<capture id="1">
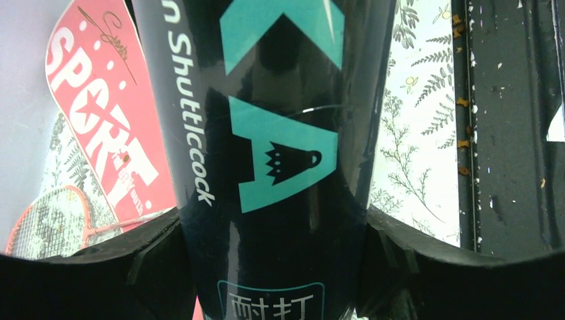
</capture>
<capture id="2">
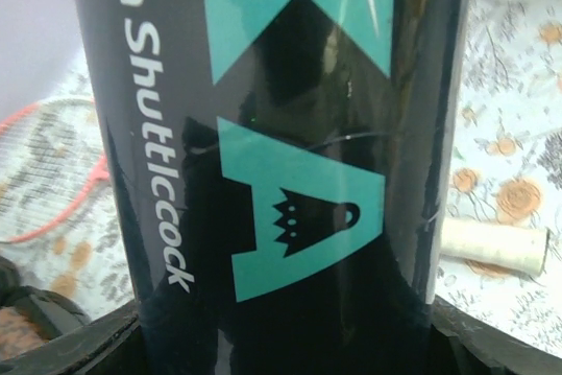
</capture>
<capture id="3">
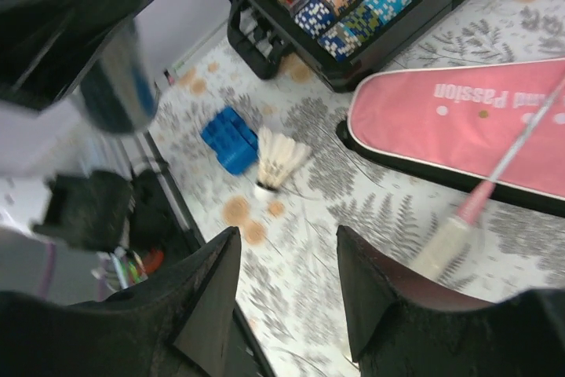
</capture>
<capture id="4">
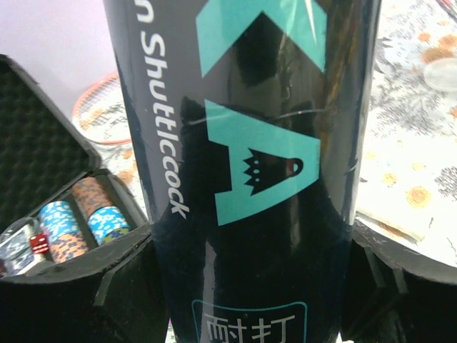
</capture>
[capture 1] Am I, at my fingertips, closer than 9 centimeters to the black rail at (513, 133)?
Nope

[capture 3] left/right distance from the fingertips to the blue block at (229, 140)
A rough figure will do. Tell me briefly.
Close to 7 centimeters left.

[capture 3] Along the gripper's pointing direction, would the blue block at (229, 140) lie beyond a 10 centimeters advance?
Yep

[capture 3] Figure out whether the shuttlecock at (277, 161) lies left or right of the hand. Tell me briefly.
Should be left.

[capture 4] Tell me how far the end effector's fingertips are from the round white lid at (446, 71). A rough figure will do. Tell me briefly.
The round white lid at (446, 71) is 44 centimeters away.

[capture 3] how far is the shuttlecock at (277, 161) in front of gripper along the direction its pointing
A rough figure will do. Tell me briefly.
The shuttlecock at (277, 161): 19 centimeters.

